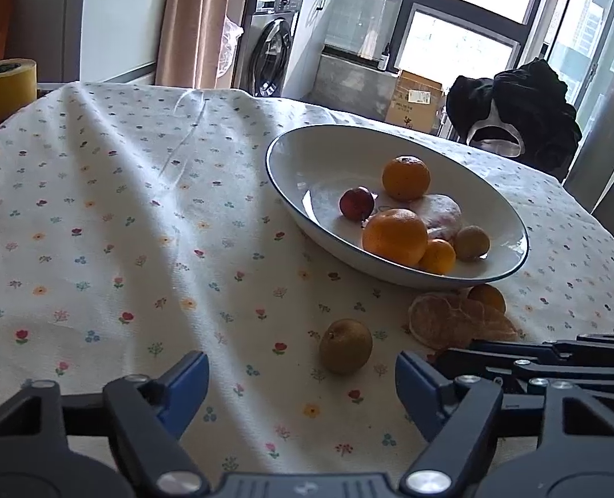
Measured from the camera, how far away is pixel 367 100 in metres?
2.762

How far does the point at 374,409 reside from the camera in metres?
0.195

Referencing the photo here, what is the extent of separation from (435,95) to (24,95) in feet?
7.712

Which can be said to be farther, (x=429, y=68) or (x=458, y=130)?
(x=429, y=68)

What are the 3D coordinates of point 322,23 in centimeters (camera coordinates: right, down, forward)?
(10.0, -140.7, 239.0)

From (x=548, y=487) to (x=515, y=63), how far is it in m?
2.956

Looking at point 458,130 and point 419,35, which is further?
point 419,35

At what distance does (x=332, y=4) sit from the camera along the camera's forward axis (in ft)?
8.054

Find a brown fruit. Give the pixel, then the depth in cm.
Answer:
(346, 346), 19.9 cm

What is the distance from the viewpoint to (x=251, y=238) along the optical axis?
279 millimetres

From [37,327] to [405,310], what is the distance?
0.211 m

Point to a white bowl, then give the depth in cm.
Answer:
(326, 151), 35.7 cm

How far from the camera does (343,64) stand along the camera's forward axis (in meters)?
2.670

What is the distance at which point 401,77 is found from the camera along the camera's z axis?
7.635 feet

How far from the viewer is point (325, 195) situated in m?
0.329

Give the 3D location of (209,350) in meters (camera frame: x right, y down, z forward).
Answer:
(-0.044, 0.046, 0.183)

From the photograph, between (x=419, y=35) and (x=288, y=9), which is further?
(x=419, y=35)

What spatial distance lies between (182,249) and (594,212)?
4.501 feet

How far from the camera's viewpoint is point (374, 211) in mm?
334
